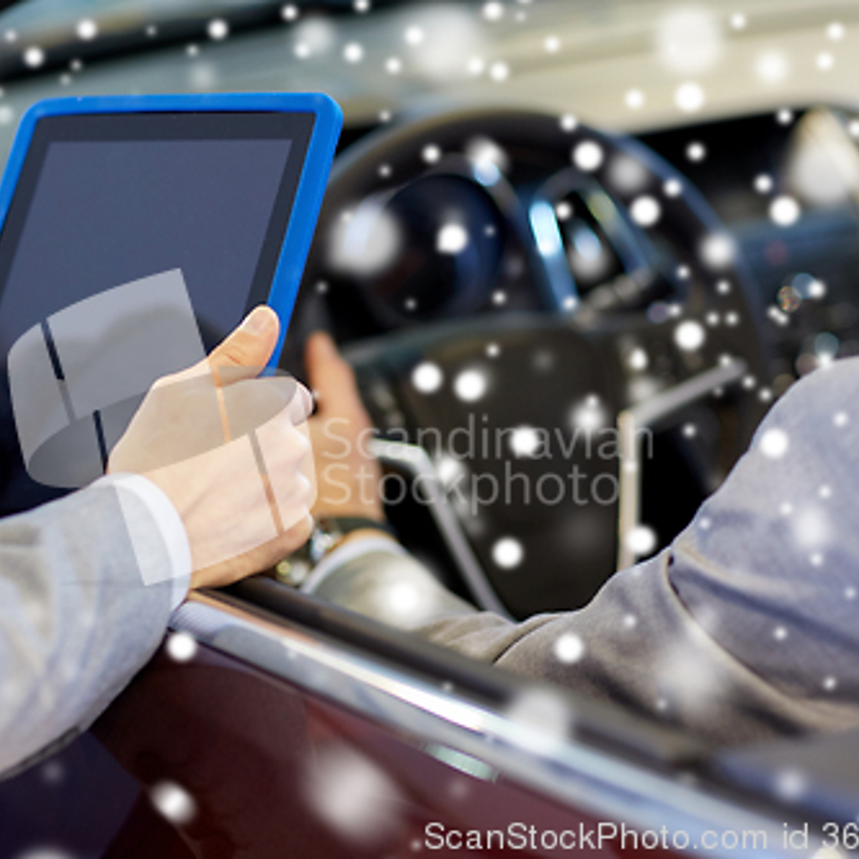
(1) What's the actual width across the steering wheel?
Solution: Close to 352 millimeters.
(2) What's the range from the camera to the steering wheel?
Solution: It's 1140 millimeters away.
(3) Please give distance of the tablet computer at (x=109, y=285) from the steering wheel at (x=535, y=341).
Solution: roughly 427 millimeters
